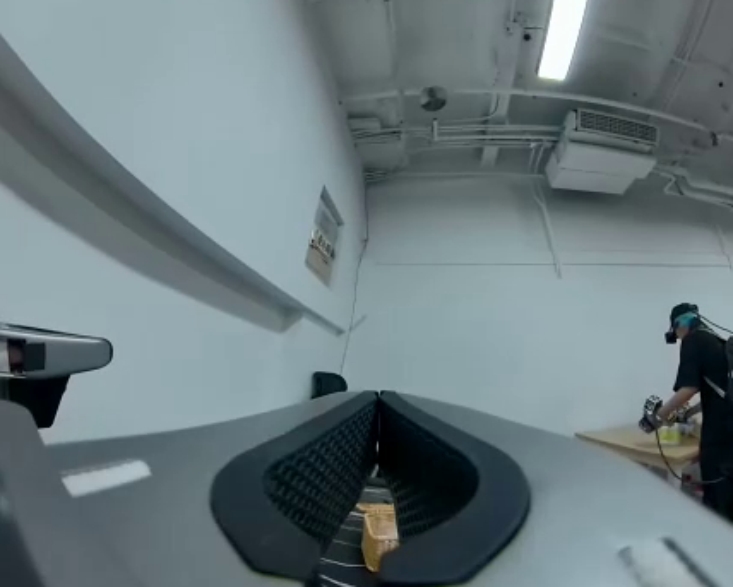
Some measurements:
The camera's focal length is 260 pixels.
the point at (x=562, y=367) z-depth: 1.61 metres
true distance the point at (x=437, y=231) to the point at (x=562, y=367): 1.53 metres
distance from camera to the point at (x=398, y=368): 1.91 metres
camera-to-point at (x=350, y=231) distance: 2.01 metres
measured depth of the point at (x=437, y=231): 2.22 metres
